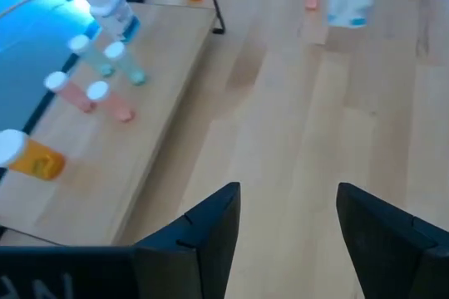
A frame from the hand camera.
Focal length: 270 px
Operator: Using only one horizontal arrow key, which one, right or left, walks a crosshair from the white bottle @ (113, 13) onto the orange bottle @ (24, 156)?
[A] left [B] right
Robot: [A]
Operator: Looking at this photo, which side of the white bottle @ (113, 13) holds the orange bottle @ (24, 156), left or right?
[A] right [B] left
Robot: [B]
